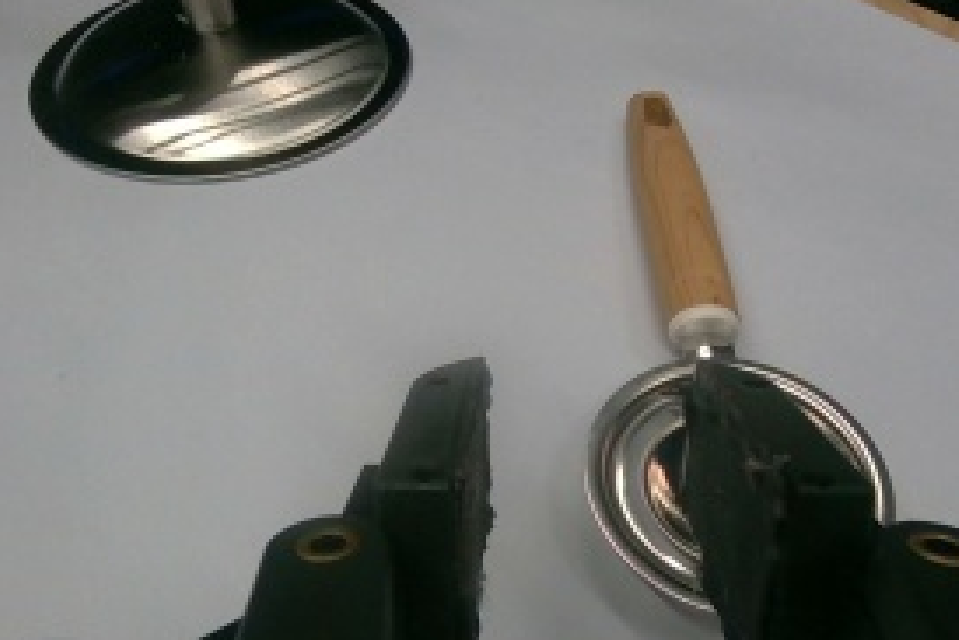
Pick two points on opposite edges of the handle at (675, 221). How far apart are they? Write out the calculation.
Actual span ≈ 2.0 cm
Opposite edges: (645, 229), (709, 213)
Span in the image = √((709 - 645)² + (229 - 213)²) = 66 px
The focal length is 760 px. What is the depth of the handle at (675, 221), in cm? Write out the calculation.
Depth = focal length · actual span / span in the image = 760 · 2.0 / 66 = 23.0 cm
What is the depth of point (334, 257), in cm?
24.4
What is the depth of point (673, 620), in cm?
17.6
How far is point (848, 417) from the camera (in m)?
0.190
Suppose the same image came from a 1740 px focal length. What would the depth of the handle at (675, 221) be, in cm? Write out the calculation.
Depth = focal length · actual span / span in the image = 1740 · 2.0 / 66 = 52.7 cm
